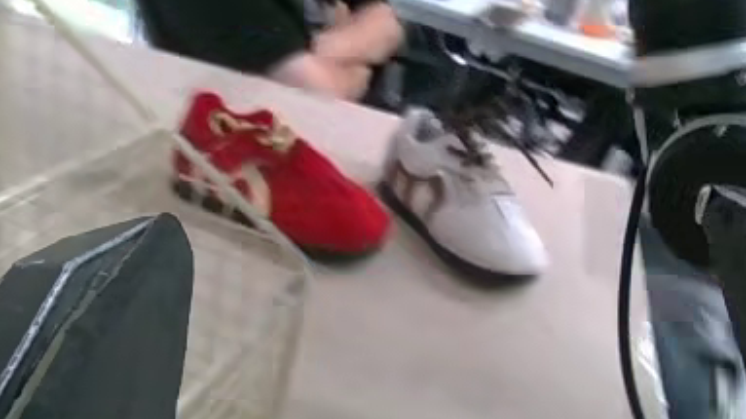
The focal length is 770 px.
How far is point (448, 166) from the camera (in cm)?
51.2
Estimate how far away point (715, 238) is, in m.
0.103
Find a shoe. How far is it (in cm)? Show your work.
Location: (441, 182)
Opposite edges: (395, 135), (540, 273)
Span in the image = √((540 - 395)² + (273 - 135)²) = 200 px
Physical span ≈ 14.0 cm
Depth = focal length · physical span / span in the image = 770 · 14.0 / 200 = 53.9 cm
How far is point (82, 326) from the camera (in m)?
0.068
